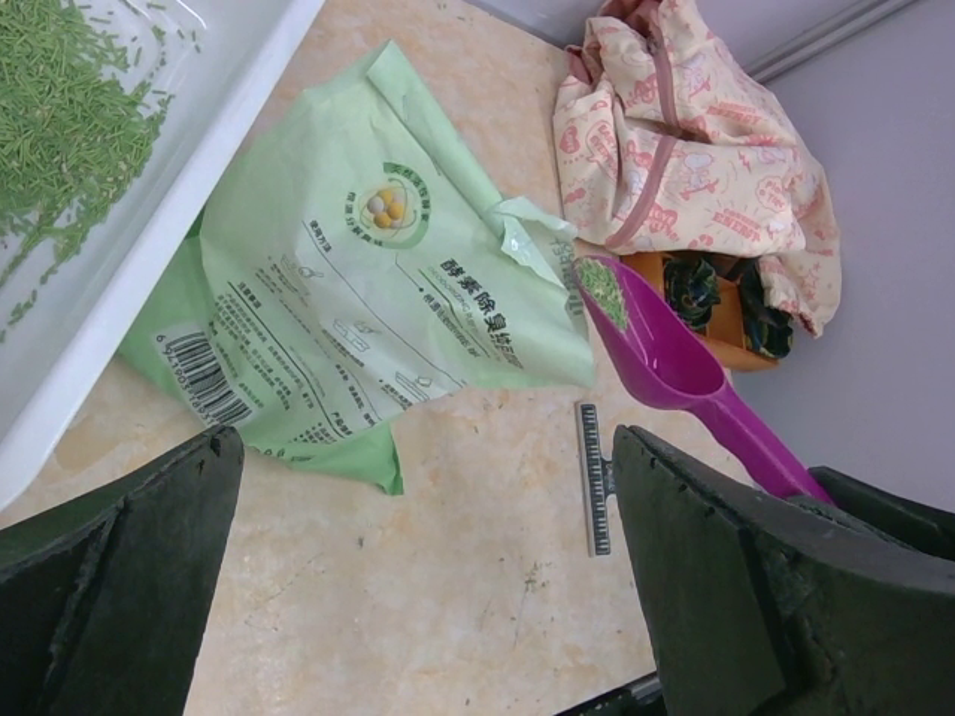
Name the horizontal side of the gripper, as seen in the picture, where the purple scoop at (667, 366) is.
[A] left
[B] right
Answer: B
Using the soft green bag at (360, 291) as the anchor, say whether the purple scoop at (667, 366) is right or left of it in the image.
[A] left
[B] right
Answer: B
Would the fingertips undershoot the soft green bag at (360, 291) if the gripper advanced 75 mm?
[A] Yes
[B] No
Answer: A
